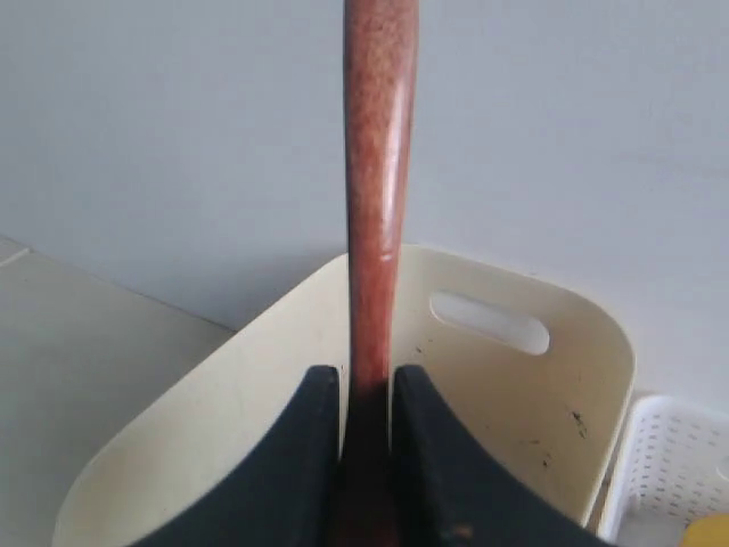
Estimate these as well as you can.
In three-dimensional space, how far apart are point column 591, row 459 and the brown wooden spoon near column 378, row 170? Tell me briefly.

Looks like 0.283 m.

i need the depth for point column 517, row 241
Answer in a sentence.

I'd say 0.311 m.

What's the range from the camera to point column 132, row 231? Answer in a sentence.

It's roughly 0.523 m from the lens.

